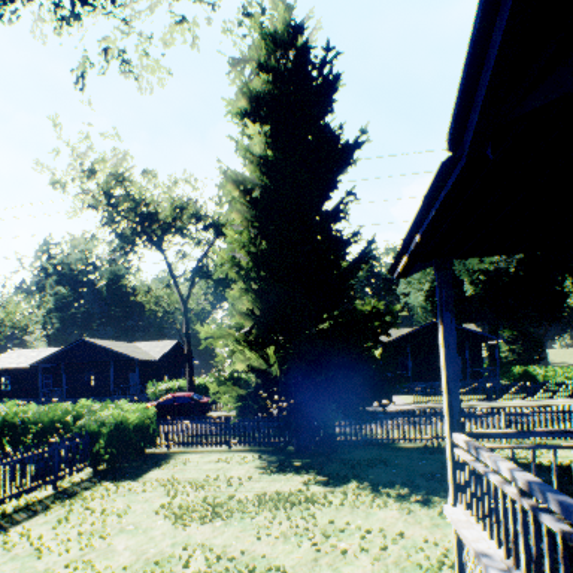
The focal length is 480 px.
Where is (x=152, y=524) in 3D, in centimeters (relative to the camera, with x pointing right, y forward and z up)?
(-272, 905, -486)

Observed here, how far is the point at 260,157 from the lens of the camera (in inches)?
644

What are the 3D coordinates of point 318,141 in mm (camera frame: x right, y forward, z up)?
(982, 16218, 4557)

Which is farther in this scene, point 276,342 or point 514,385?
point 514,385

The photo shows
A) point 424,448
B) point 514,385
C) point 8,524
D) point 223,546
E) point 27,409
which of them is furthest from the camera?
point 514,385

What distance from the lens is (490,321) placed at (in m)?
58.5

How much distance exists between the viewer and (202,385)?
4503 centimetres

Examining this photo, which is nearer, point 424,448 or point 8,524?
point 8,524

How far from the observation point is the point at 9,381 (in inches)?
1956

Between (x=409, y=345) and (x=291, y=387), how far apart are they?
3121 centimetres

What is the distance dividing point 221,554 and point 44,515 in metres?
5.07

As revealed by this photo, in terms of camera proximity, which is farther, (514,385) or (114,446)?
(514,385)

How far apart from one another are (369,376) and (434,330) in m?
31.1

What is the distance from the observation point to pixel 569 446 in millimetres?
6353

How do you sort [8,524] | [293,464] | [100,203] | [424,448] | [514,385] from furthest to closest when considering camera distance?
[100,203] > [514,385] > [424,448] > [293,464] > [8,524]

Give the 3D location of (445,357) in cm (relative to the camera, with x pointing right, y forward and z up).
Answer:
(218, 667, -102)

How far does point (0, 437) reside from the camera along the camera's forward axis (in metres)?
17.7

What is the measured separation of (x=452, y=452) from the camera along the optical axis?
21.1 ft

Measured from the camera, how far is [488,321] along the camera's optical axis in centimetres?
5838

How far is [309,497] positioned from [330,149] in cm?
1129

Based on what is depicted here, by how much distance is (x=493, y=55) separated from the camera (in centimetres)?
268

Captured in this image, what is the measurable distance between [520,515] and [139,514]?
835 centimetres

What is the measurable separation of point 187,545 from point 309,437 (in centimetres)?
920
